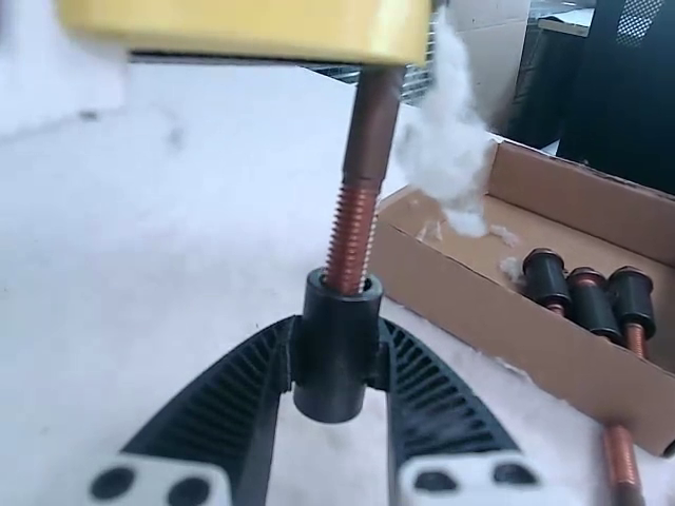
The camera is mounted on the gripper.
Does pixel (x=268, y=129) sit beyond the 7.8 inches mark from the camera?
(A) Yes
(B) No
A
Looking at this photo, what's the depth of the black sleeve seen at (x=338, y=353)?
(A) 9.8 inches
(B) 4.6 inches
B
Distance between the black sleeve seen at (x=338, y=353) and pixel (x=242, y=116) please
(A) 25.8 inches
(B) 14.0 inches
B
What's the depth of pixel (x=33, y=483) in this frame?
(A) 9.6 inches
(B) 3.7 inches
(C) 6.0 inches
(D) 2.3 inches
C
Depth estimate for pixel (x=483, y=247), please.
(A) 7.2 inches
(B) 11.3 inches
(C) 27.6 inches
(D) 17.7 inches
B
